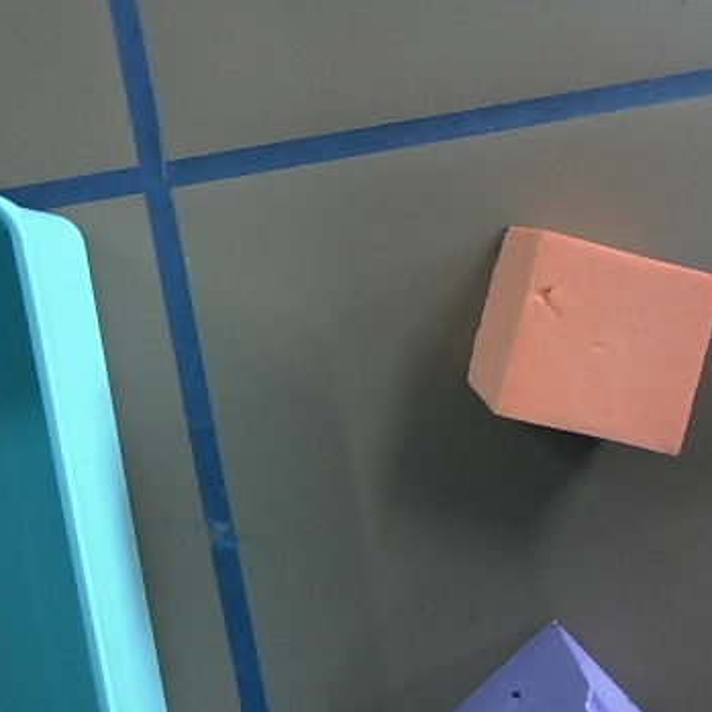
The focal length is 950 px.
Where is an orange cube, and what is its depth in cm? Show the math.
Pixel: (596, 333)
Edges: (569, 429), (616, 249)
Apparent size = sqrt((616 - 569)^2 + (429 - 249)^2) = 186 px
Actual size: about 5.9 cm
Distance from the camera = focal length * actual size / apparent size = 950 * 5.9 / 186 = 30.1 cm
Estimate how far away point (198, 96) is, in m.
0.346
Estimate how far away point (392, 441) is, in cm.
36.1
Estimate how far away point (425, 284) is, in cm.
35.8
